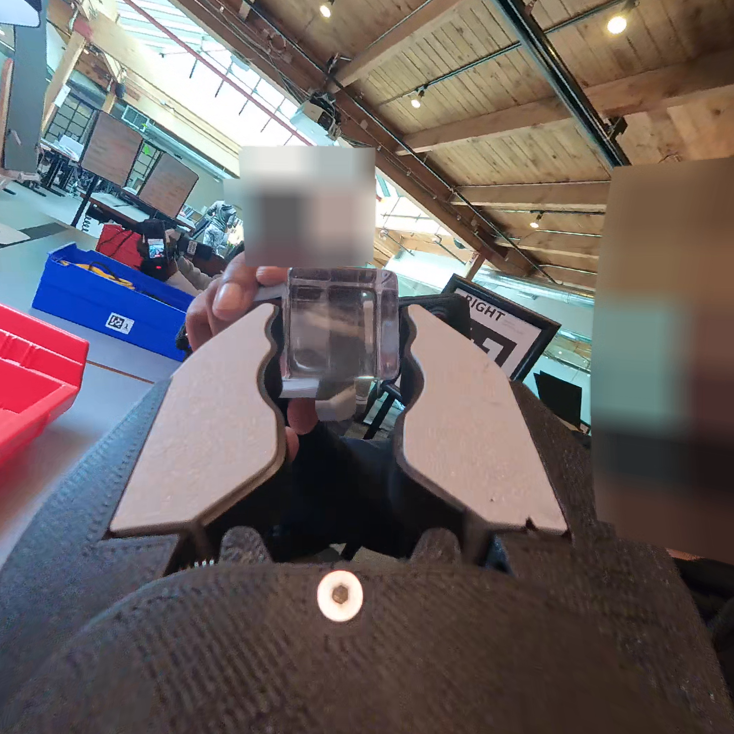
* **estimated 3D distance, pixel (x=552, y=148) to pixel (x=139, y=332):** 176.2 inches
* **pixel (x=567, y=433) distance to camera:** 3.3 inches
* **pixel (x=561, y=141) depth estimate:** 145.2 inches
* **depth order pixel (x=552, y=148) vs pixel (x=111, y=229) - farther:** pixel (x=552, y=148)
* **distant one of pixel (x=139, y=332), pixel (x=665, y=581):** pixel (x=139, y=332)
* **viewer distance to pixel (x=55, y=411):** 14.5 inches
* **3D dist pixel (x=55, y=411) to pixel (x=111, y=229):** 44.7 inches
